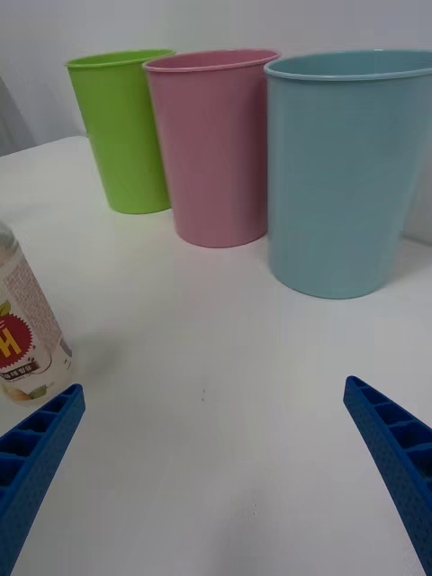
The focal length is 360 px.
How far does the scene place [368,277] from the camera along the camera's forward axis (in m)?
0.379

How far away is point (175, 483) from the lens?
256 mm

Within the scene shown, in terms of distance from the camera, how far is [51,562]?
0.737 ft

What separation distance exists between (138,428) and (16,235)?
43.9 centimetres

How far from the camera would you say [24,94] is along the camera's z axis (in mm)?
1199

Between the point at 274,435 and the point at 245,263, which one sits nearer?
the point at 274,435

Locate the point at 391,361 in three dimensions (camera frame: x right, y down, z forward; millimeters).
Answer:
(167, 66, 326)

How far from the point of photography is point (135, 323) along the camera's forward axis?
15.45 inches

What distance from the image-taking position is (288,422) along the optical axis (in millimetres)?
287

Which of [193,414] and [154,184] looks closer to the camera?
[193,414]

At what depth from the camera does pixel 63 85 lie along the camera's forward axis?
0.976m

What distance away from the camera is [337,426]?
281 millimetres

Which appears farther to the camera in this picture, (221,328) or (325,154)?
(221,328)

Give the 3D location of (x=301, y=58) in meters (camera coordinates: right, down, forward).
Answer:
(0.094, -0.244, 0.367)

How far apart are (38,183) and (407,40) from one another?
702 mm

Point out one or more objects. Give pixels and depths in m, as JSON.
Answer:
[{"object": "bottle", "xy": [27, 332], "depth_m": 0.278}, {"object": "green bin", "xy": [125, 130], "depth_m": 0.517}]

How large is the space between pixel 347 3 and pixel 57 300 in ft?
1.622

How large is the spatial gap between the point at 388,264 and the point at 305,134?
17.6 centimetres
